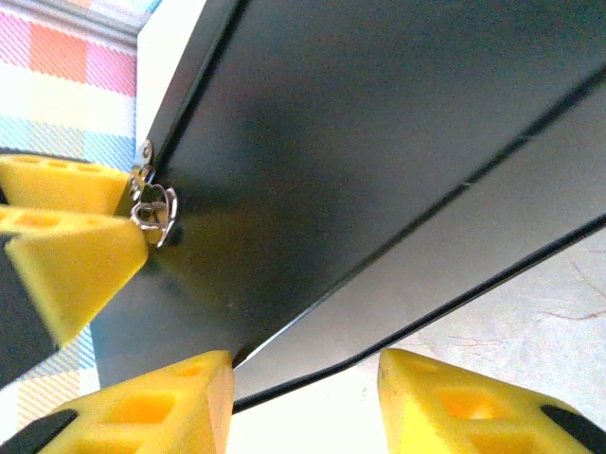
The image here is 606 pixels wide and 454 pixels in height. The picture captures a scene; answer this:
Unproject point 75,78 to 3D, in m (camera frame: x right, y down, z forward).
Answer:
(-0.415, -0.278, 0.685)

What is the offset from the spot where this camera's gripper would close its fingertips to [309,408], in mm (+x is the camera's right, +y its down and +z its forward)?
(8, 121, 228)

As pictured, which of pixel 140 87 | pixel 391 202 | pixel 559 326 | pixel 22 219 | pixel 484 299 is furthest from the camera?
pixel 140 87

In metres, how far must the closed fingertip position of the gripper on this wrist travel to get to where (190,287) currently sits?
0.043

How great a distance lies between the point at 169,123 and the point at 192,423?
9.1cm

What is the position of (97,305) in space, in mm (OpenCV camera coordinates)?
(-62, 24, 114)

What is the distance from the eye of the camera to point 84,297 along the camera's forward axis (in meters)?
0.110

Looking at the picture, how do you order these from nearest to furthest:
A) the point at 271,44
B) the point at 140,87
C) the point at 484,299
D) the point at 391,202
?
1. the point at 391,202
2. the point at 271,44
3. the point at 484,299
4. the point at 140,87

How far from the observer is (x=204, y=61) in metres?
0.102

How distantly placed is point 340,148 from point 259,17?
0.139 ft

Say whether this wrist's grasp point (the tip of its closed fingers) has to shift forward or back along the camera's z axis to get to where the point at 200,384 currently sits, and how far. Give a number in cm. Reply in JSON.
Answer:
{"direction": "back", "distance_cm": 2.1}

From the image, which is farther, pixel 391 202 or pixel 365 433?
pixel 365 433

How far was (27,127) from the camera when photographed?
2.068 feet

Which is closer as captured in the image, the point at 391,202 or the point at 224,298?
the point at 391,202

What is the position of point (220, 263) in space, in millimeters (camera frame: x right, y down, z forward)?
(-21, 9, 100)

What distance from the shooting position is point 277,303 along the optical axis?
84 mm

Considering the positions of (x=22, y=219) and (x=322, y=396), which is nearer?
(x=22, y=219)

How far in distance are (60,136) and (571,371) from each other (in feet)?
2.542

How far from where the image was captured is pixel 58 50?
66.9 centimetres

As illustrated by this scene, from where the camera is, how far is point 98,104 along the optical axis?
0.708 meters

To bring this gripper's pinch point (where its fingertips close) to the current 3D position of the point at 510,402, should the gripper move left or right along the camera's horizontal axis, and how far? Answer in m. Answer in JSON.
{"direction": "right", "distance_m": 0.035}

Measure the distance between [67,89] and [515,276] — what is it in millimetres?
772

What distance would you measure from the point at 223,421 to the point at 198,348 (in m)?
0.028

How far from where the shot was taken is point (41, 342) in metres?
0.104

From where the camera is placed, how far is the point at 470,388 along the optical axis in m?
0.069

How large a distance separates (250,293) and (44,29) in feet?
2.651

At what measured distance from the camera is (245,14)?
91 mm
